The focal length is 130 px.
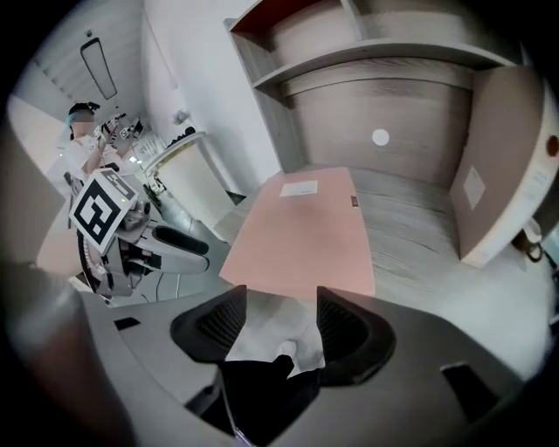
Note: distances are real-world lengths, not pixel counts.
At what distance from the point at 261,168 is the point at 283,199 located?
0.580 metres

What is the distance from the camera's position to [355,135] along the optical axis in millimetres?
339

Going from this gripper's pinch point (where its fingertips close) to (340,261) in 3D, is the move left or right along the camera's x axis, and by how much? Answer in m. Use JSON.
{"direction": "right", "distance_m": 0.088}

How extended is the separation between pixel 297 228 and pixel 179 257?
186 mm

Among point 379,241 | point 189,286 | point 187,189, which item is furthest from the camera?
point 189,286

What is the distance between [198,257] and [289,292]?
0.134 metres

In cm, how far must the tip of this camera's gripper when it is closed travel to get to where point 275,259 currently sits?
9.9

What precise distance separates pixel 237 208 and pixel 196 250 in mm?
269

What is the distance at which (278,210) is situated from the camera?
0.922 ft

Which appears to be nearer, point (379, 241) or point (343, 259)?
point (343, 259)

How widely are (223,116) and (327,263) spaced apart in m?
0.933

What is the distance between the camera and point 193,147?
0.630 meters

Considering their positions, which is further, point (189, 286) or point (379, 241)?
point (189, 286)

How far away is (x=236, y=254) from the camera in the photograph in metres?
0.239

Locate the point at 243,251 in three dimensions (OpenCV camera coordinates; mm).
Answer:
(-72, 56, 238)

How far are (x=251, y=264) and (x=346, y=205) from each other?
202mm

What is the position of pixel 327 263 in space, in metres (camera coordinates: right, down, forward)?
(0.064, 0.058, 0.174)

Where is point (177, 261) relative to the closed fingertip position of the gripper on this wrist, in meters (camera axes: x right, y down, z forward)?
(-0.124, -0.003, 0.031)

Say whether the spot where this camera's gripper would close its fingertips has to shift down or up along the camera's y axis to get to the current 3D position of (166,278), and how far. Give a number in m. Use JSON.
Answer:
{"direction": "down", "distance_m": 0.460}

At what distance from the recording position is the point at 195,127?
910mm

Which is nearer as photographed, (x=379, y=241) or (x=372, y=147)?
(x=379, y=241)

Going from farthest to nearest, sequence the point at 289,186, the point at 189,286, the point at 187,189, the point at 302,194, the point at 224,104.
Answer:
1. the point at 189,286
2. the point at 187,189
3. the point at 224,104
4. the point at 289,186
5. the point at 302,194

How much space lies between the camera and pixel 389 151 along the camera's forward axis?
300mm

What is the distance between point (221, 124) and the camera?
693 millimetres

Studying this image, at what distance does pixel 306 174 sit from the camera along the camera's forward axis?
0.351 meters

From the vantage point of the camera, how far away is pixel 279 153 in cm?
44.5

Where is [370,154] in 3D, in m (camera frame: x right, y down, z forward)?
(0.286, -0.218, 0.347)
